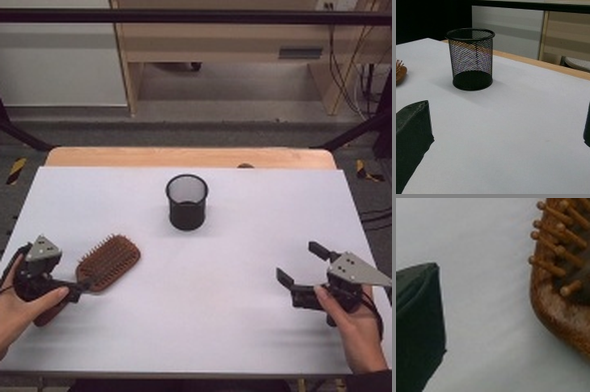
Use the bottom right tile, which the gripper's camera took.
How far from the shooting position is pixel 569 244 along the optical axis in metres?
0.13

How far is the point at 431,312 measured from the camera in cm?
9.0

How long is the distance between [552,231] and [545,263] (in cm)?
1.2

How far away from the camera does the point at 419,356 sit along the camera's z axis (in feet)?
0.28

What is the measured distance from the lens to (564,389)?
0.448ft

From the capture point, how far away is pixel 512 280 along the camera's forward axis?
0.16 metres

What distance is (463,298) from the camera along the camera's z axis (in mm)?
157

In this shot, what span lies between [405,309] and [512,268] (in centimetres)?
8.3

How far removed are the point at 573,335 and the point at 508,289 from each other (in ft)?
0.13

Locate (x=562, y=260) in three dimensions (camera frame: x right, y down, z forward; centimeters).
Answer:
(2.4, -1.2, 13.0)

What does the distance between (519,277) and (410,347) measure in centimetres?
8.0

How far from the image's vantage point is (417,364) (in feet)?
0.28

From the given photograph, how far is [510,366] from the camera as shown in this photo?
0.471 ft

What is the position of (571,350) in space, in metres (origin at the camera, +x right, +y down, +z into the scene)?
(0.029, 0.021, 0.141)

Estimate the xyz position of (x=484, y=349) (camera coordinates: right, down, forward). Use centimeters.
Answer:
(-0.2, 2.0, 14.8)

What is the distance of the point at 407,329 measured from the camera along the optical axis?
80 millimetres
